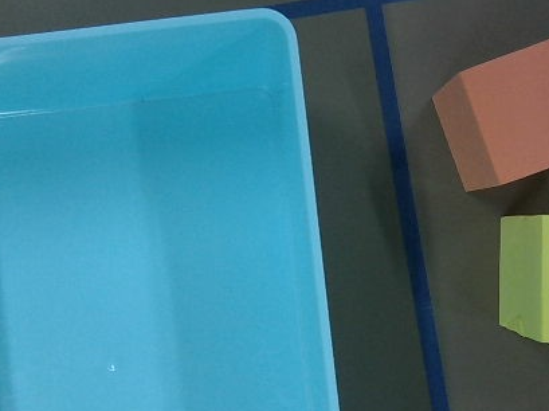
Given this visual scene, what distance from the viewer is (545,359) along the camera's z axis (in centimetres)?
36.6

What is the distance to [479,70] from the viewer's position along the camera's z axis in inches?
12.40

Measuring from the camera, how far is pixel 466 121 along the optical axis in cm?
33.0

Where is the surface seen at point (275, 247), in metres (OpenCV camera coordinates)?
(0.001, 0.025, 0.367)

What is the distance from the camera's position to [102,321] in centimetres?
36.6

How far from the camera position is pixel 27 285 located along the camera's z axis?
366mm

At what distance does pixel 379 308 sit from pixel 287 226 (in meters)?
0.073

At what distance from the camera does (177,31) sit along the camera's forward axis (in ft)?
0.906

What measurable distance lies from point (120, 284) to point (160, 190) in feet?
0.197

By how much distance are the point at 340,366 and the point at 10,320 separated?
19.6 centimetres

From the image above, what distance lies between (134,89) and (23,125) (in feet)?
0.245

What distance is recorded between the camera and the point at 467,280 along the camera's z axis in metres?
0.368

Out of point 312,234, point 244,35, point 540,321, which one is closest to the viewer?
point 312,234

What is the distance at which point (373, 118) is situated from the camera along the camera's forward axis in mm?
371

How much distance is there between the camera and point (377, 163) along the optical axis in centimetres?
37.0

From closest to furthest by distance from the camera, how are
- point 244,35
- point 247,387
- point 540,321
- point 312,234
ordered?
point 312,234
point 244,35
point 540,321
point 247,387

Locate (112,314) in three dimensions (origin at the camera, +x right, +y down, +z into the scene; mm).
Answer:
(-95, 64, 366)

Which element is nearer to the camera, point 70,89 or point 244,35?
point 244,35

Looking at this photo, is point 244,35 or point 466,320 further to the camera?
point 466,320

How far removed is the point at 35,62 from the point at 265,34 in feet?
0.354

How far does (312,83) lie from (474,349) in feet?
0.607

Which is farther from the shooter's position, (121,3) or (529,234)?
(121,3)

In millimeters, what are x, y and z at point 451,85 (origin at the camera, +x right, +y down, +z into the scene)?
(94, -64, 332)
